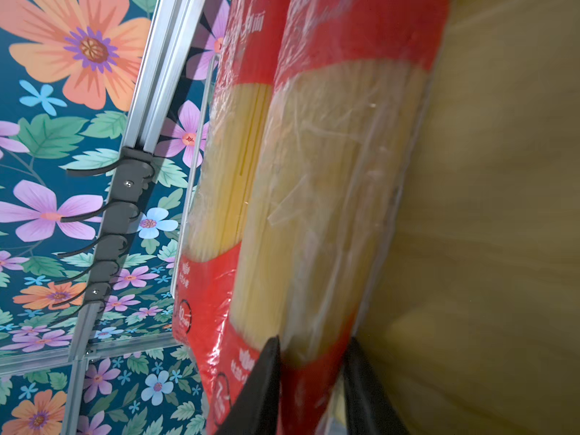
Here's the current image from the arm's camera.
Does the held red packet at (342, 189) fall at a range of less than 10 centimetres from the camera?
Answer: Yes.
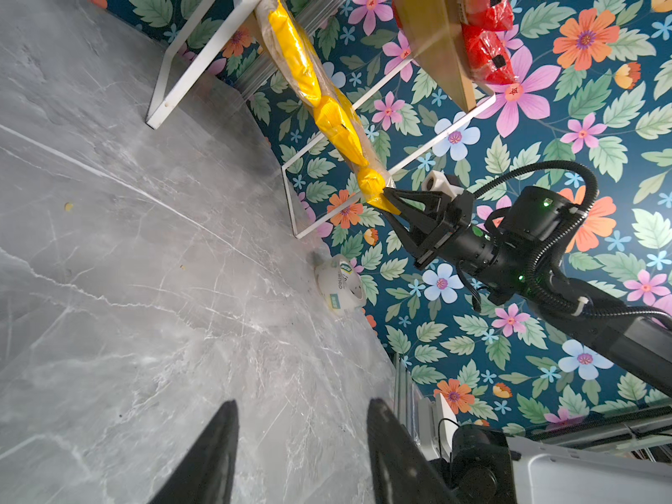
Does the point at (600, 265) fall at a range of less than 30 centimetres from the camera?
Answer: No.
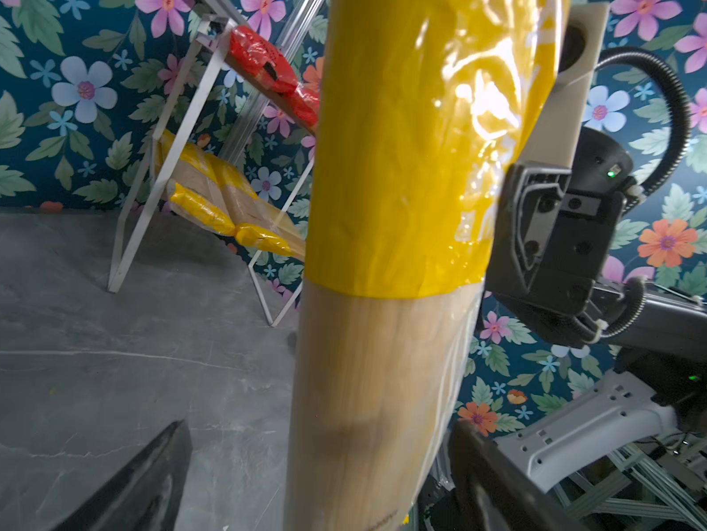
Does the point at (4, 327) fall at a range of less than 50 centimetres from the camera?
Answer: Yes.
